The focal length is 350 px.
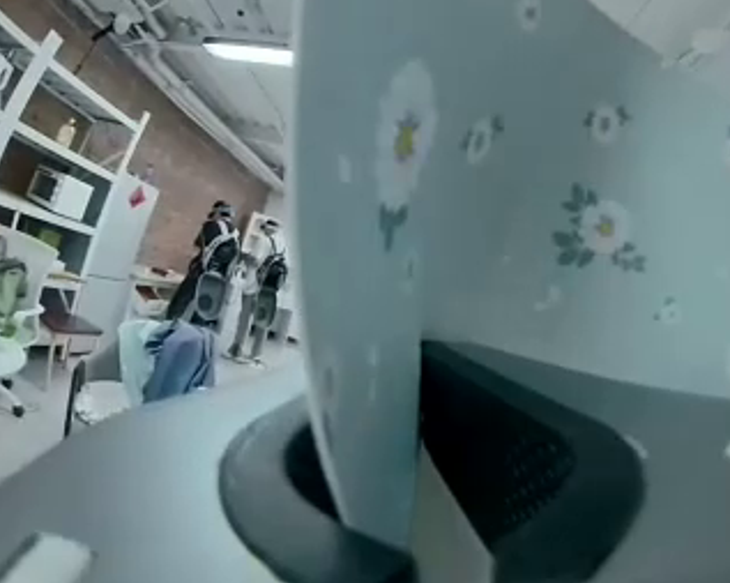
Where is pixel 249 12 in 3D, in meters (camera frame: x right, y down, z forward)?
(-0.964, -1.987, 2.025)

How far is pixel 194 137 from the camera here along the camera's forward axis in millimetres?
3857

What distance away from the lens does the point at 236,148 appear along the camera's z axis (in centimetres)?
432.4

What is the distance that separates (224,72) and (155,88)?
0.750 m

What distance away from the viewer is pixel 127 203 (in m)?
2.596

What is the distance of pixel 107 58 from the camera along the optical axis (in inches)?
90.26

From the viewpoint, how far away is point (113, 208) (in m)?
2.472

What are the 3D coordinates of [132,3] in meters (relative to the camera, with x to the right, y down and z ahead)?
(-1.831, -1.896, 1.772)

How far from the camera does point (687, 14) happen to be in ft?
3.209

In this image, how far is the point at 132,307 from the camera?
3.084 metres

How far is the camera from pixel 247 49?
1.940 metres

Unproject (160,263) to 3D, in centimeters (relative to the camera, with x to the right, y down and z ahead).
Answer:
(-245.9, -21.5, 405.1)

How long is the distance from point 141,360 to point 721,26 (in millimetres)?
3406

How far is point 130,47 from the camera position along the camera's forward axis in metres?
2.282

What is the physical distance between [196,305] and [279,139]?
2338mm

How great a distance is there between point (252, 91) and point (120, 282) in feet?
7.562
